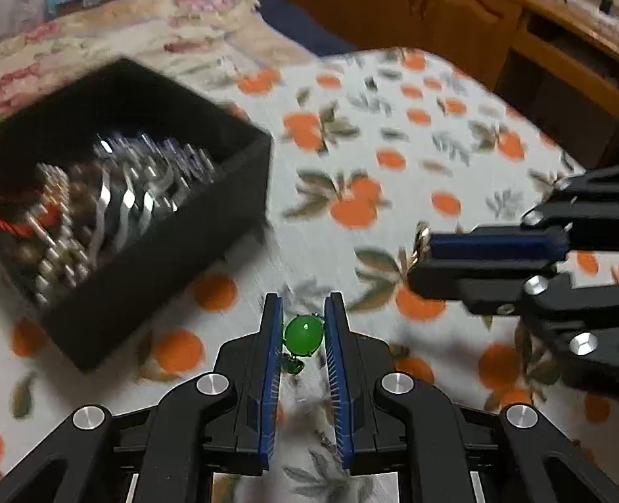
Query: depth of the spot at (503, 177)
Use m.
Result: 0.272 metres
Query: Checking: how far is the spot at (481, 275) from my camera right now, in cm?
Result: 13.5 centimetres
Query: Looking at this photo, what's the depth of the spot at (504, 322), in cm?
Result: 19.8 centimetres
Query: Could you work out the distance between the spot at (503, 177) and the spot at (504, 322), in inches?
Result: 4.9 inches
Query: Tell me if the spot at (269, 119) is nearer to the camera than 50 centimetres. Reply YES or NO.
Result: YES
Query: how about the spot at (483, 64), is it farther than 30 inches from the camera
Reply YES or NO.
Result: YES
